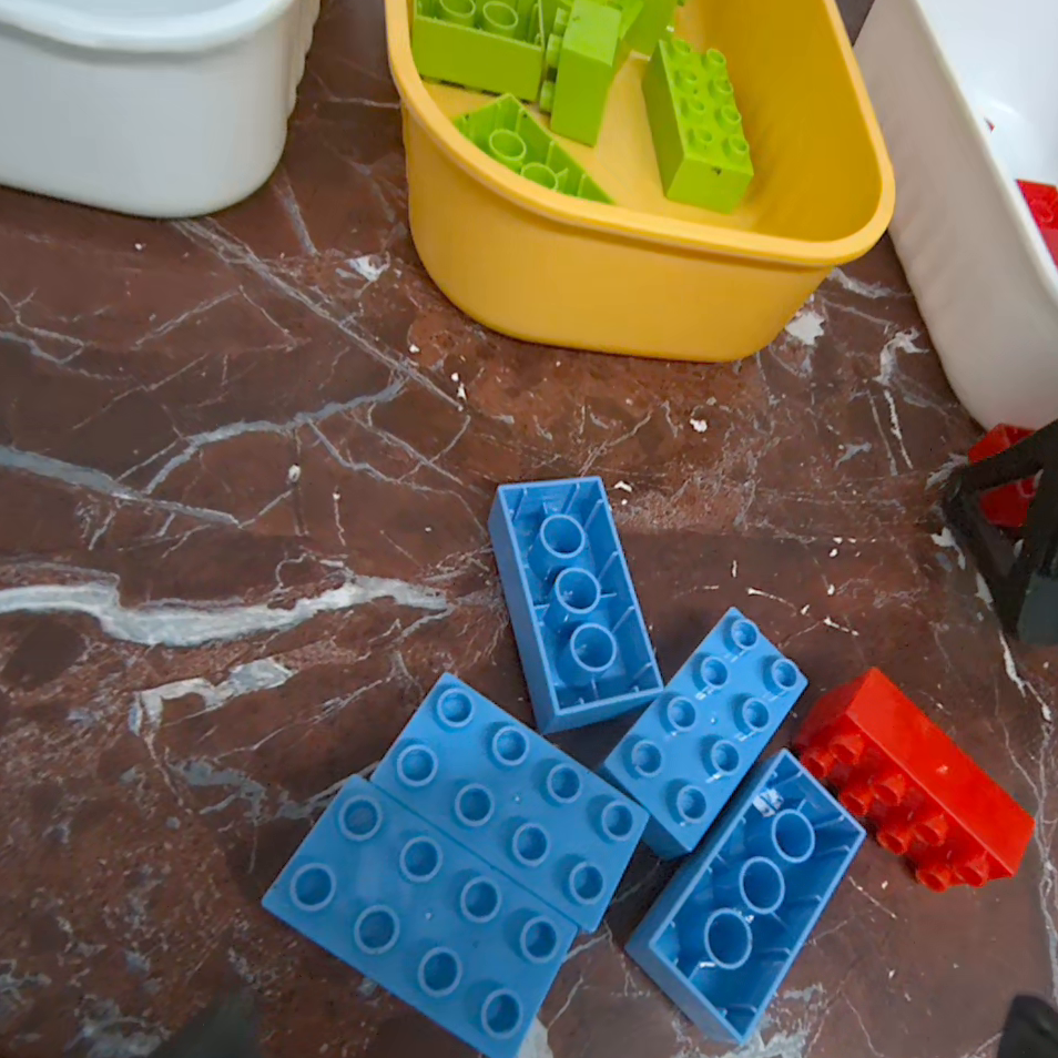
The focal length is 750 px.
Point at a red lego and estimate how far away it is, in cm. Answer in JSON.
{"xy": [942, 815], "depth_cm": 21.2}
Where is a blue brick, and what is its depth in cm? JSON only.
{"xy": [728, 926], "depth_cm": 19.1}
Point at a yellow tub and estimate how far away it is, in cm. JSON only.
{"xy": [646, 275], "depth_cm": 22.6}
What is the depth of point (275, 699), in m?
0.193
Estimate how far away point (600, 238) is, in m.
0.210
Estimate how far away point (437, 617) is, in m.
0.215
